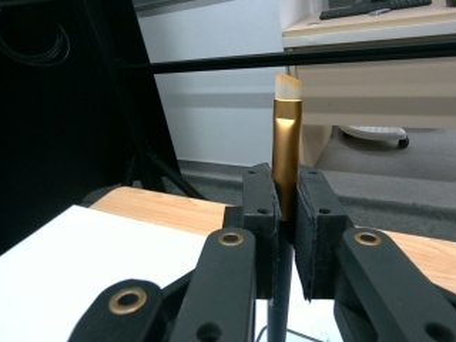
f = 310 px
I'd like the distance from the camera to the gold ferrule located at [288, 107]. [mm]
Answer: Approx. 92 millimeters
